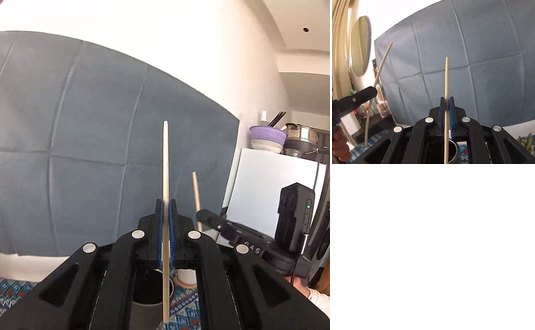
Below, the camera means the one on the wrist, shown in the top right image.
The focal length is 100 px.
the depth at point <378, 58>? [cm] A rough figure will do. 61cm
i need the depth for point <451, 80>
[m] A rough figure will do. 0.40m
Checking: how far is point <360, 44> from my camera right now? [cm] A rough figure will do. 70cm
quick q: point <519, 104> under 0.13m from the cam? No
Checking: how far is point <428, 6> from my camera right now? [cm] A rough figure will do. 37cm
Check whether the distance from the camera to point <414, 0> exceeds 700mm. No
